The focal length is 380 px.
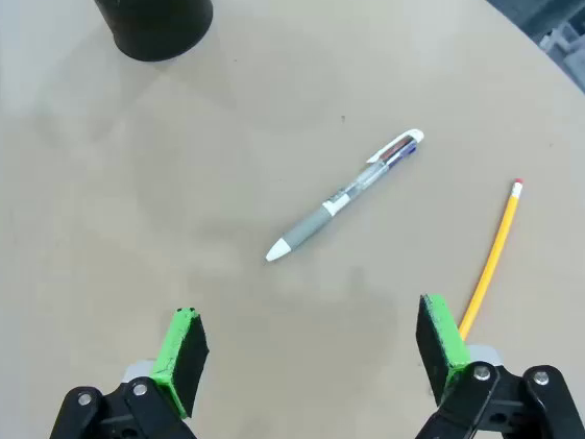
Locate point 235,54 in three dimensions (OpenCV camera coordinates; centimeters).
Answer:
(-4.3, -12.1, 25.9)

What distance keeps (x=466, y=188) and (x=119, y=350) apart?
0.913ft

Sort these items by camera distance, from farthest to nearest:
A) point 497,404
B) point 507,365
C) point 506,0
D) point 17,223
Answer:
1. point 506,0
2. point 507,365
3. point 17,223
4. point 497,404

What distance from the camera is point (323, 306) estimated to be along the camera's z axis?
0.811 feet

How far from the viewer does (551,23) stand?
0.764m

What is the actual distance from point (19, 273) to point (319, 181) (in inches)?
9.07

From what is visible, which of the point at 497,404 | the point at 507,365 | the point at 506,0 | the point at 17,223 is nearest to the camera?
the point at 497,404

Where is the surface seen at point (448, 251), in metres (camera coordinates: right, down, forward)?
(0.115, 0.024, 0.261)

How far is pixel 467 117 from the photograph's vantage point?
27.5 centimetres

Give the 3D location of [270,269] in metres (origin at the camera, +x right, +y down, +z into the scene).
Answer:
(-0.014, 0.033, 0.246)

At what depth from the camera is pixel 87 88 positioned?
0.244m

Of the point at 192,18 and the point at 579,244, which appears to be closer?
the point at 192,18

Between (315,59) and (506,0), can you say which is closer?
(315,59)

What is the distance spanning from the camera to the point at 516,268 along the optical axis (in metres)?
0.266

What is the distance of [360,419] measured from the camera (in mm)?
241

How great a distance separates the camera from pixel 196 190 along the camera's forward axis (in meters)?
0.246

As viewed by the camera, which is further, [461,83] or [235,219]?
[461,83]

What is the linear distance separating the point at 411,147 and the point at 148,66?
20.3cm

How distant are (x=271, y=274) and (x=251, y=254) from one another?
1.8 centimetres

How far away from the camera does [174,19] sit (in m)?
0.217

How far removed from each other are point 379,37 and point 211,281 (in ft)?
0.738

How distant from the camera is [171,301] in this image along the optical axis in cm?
23.6

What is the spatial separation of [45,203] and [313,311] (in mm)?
206
